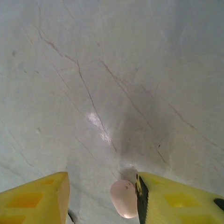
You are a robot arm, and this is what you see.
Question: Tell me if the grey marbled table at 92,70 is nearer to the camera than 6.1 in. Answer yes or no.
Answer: Yes.

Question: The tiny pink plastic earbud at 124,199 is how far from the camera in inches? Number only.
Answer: 4.0

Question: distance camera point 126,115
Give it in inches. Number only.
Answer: 4.2

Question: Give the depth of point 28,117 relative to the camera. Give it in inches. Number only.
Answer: 5.3

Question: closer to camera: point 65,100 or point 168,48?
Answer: point 168,48

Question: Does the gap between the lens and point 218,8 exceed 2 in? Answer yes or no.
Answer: Yes.

